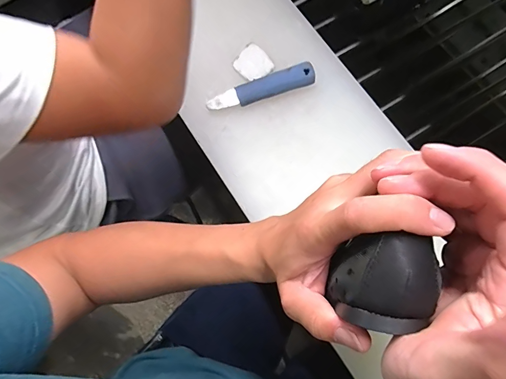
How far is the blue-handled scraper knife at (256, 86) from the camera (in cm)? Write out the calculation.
Opposite edges: (207, 107), (314, 70)
Physical size parallel to the image plane ≈ 16.1 cm
Size in the image = √((314 − 207)² + (107 − 70)²) = 113 px
Focal length ≈ 370 px
Depth = focal length × physical size ÷ size in the image = 370 × 16.1 ÷ 113 = 52.7 cm
